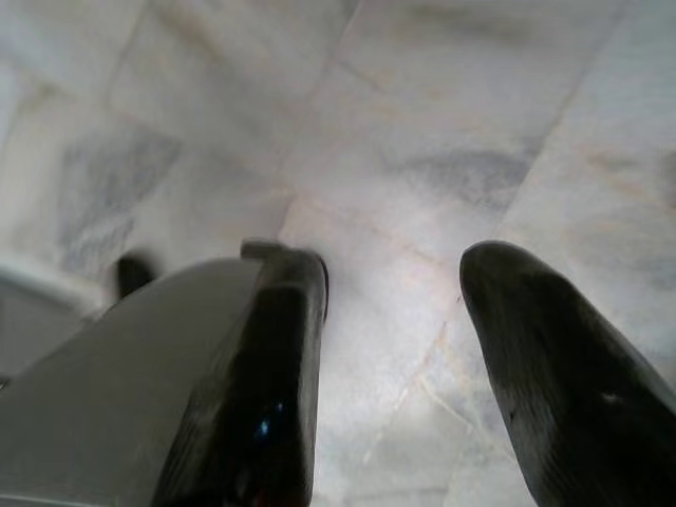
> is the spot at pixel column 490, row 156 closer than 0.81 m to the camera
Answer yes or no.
yes
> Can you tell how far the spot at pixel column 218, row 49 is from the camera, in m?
about 0.623 m
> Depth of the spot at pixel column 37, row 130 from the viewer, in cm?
about 64.1 cm
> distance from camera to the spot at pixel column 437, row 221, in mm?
about 614 mm
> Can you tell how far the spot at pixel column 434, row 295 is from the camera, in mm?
about 617 mm
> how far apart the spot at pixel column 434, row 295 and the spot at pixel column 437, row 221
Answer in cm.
about 10.6 cm
